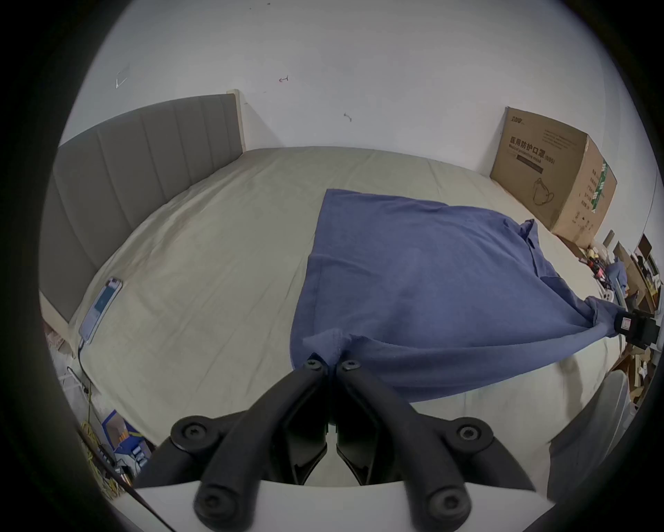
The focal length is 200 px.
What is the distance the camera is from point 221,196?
0.47m

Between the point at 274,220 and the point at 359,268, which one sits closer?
the point at 359,268

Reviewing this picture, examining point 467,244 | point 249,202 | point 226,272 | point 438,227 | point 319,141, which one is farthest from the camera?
point 319,141

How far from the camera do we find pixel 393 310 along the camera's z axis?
215mm

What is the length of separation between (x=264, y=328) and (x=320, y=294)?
0.262 ft

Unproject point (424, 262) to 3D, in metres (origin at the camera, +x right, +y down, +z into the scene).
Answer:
(0.138, -0.006, 0.273)

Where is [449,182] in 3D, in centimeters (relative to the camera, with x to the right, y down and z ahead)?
(44.4, -31.8, 61.3)

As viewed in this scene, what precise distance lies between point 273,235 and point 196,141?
642mm

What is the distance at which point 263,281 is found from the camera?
0.852 ft

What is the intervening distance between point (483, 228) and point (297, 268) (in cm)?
40.6

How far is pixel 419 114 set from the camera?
2.471ft

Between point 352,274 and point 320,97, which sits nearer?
point 352,274

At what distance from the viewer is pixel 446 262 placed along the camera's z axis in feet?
0.90

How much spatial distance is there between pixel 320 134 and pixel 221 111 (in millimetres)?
527

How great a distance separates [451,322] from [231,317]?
0.27 m

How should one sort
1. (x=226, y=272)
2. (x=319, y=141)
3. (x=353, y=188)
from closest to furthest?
(x=226, y=272) < (x=353, y=188) < (x=319, y=141)

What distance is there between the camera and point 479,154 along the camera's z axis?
2.733ft

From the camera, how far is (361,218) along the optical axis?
36.0cm

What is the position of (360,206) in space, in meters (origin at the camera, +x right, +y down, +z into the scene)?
(0.059, -0.123, 0.390)

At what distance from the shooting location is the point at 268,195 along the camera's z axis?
454mm

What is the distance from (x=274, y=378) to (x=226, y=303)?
0.12 m

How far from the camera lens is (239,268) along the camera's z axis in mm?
276

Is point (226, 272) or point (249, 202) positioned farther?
point (249, 202)
